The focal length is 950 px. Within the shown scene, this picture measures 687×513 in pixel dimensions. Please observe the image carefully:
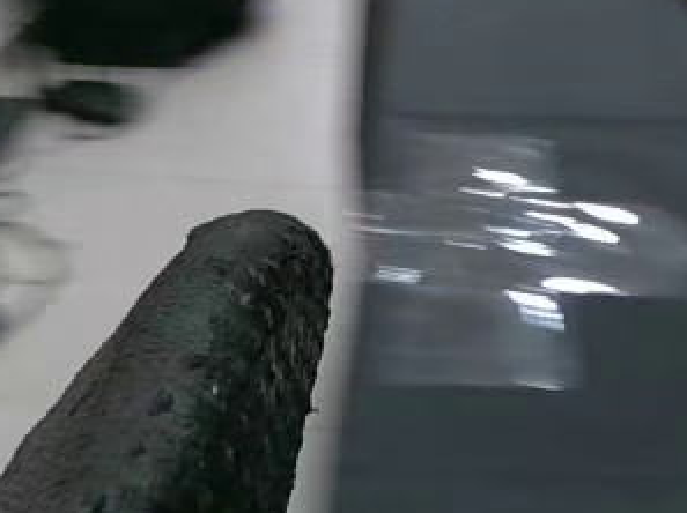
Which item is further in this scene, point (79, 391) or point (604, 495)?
point (604, 495)

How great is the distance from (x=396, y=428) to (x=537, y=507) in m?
0.04

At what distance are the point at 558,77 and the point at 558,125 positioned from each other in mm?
44

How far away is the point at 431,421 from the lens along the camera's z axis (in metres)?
0.26

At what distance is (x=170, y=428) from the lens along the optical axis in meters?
0.07

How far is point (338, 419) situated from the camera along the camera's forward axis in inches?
10.39

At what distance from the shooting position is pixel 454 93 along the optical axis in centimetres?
41.1

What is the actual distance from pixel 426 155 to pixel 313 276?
0.28 meters

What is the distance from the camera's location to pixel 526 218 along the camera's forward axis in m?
0.34

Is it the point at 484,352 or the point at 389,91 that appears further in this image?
the point at 389,91

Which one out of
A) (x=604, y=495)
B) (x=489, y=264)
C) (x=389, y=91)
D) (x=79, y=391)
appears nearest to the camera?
(x=79, y=391)

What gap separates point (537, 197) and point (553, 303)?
0.198ft

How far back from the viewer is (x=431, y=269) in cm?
31.6

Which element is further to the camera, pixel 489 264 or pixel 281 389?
pixel 489 264

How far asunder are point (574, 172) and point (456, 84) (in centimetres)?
8.6

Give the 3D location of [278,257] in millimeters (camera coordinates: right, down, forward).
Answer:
(-6, 0, 88)

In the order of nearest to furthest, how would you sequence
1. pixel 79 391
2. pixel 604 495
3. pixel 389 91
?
1. pixel 79 391
2. pixel 604 495
3. pixel 389 91

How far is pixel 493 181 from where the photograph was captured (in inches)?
14.03

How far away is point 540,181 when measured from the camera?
0.35m

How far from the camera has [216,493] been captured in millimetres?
68

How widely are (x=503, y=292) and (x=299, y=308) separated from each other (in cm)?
22.2

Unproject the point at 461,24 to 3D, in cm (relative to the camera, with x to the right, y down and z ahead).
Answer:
(6.1, -11.8, 46.9)

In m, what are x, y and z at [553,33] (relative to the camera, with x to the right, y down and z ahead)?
(0.106, -0.112, 0.456)
